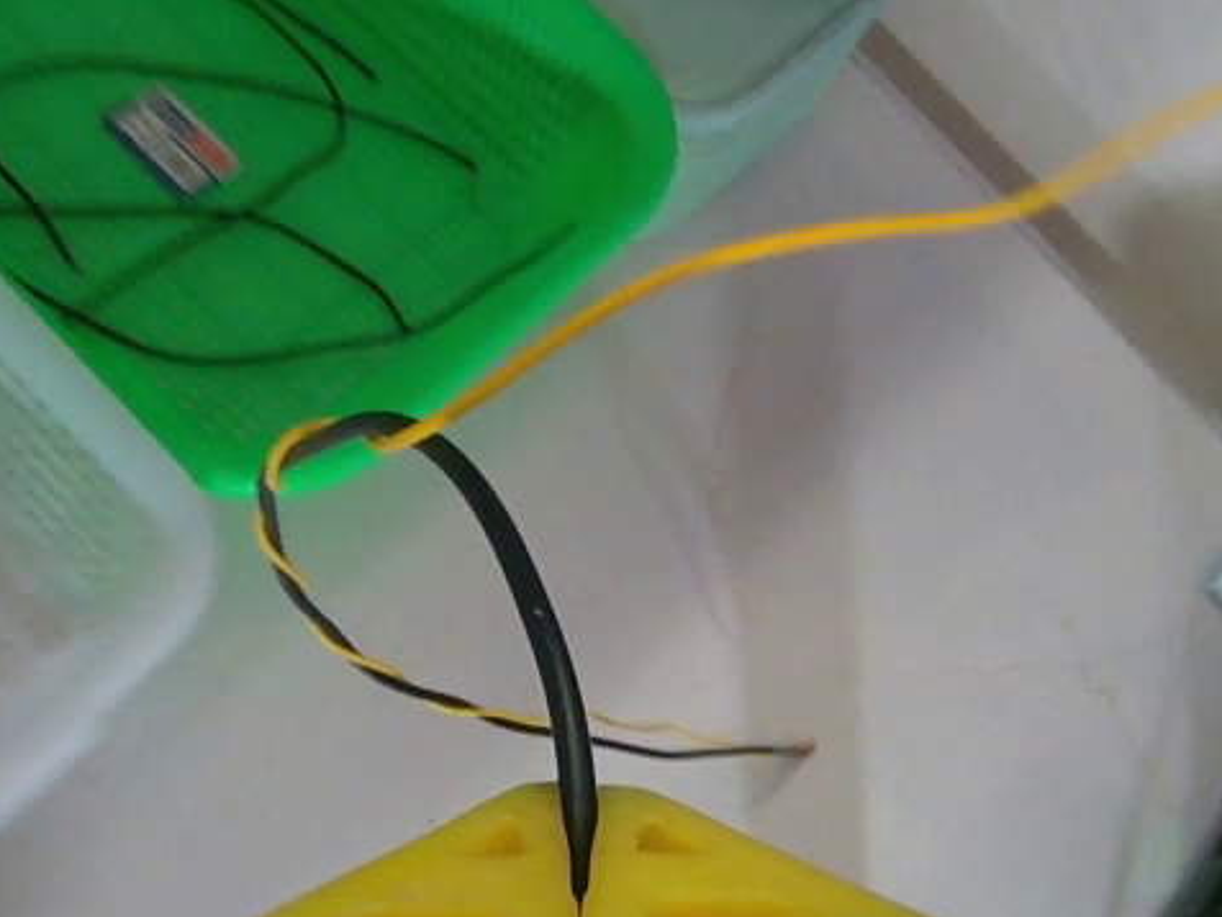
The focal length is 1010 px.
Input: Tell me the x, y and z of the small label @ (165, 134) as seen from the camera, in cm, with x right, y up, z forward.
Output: -17.9, 14.8, 44.5
